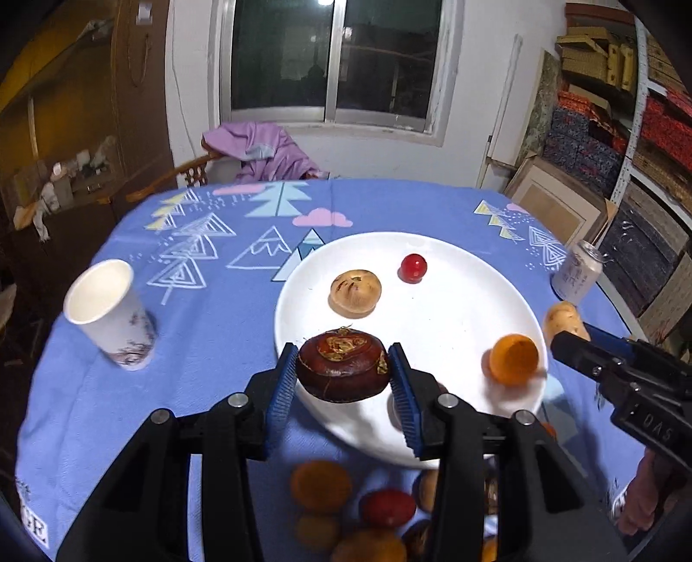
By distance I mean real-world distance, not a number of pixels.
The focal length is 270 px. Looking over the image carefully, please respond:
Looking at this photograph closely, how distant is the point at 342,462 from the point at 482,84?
1.56 metres

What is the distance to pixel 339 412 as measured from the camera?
6.65 inches

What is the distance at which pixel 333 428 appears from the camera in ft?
0.47

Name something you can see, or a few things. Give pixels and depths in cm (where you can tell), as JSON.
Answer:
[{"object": "orange round fruit", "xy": [515, 359], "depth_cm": 17.9}, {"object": "wide white round plate", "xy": [454, 310], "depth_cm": 26.6}, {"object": "small glossy red fruit", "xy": [412, 269], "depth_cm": 27.9}, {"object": "blue patterned tablecloth", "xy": [129, 410], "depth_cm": 15.3}, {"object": "white paper cup", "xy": [107, 310]}, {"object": "small tan wrinkled fruit", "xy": [355, 292], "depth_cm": 22.9}]

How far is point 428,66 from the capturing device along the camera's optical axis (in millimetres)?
986

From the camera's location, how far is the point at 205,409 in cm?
17.3

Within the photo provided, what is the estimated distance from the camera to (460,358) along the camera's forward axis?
0.22 meters

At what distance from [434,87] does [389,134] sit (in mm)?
394

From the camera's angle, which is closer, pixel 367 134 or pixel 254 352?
pixel 254 352

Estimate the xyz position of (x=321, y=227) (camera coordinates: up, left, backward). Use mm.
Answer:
(81, 29, -371)

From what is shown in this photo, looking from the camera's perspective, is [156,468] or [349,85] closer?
[156,468]

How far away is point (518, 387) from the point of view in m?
0.19

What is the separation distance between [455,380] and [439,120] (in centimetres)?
140.9

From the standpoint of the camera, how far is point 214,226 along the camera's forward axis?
1.175ft

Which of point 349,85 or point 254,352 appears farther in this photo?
point 349,85

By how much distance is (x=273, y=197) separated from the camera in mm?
421

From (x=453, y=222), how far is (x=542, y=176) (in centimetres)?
115.2

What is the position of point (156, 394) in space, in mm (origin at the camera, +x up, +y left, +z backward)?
(-94, 158, -172)
